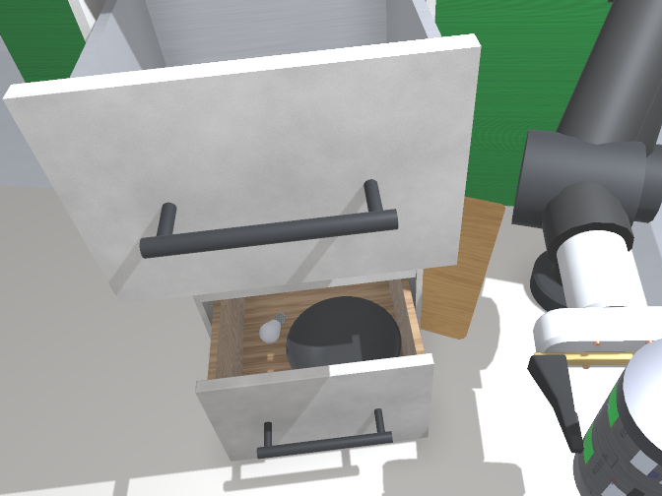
is the bulb near <272, 329> closer than 0.43 m to the camera
Write 1 for yes and 0 for no.

0

How far off is the bowl near <342, 334> from whoever took this picture?

~0.732 m.

As seen in the photo, which lies farther from the camera: pixel <1, 379> or pixel <383, 403>?

Pixel <1, 379>.

Give the 3D distance separating the bowl near <342, 334> and pixel <562, 353>.

~0.369 m.

Pixel <293, 393> vs pixel <615, 189>, which is nearer the lens?

Pixel <615, 189>.

What's farther from the viewpoint: pixel <261, 407> or pixel <485, 4>?

Pixel <485, 4>.

